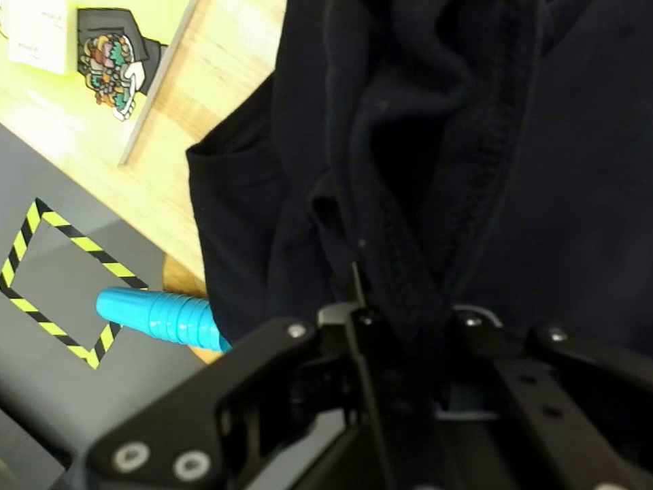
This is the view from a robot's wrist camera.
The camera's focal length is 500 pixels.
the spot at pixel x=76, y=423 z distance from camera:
1998 millimeters
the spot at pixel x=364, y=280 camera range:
153 millimeters
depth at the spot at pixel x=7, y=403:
2038 millimeters
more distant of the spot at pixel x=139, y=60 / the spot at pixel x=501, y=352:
the spot at pixel x=139, y=60
